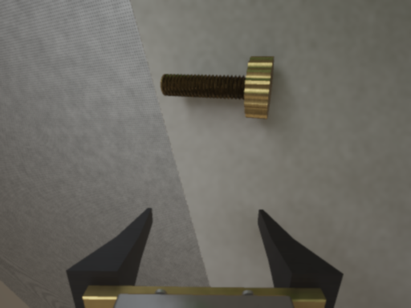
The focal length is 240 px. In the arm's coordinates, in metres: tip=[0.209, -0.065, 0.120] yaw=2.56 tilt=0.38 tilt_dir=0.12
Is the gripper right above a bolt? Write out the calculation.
Bolt: pixel (229, 86)
Spot straight below the gripper: (237, 134)
Gap right in the picture: about -0.006 m
Gap up in the picture: about 0.061 m
Picture right, in the arm's axes = (cos(yaw), sin(yaw)) = (cos(2.56), sin(2.56)) = (-0.836, 0.549)
Picture up, in the arm's axes = (-sin(yaw), cos(yaw)) = (-0.549, -0.836)
Move = gap right * picture right + gap up * picture up = -0.006 * (-0.836, 0.549) + 0.061 * (-0.549, -0.836) = (-0.028, -0.054) m
New position = tip + move = (0.209, -0.065) + (-0.028, -0.054) = (0.181, -0.119) m
Length of the move = sqrt((-0.028)^2 + (-0.054)^2) = 0.061 m
Lined up (within 0.02 m)? 0.061 >= 0.02, so no
